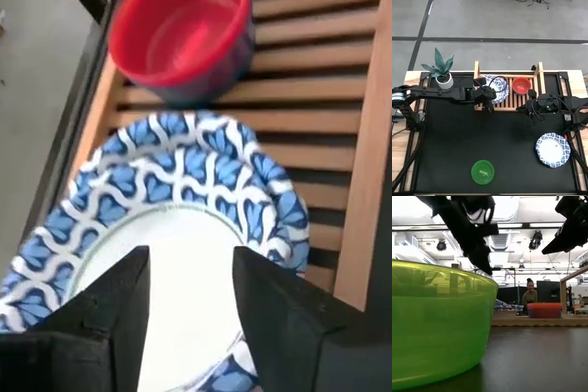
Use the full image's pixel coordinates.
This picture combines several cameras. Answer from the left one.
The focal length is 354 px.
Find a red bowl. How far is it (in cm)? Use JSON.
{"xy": [180, 40], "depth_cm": 31.5}
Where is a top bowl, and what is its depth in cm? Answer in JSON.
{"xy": [168, 235], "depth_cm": 25.4}
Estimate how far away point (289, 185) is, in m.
0.193
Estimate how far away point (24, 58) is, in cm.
213.8
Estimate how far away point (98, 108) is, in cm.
34.8
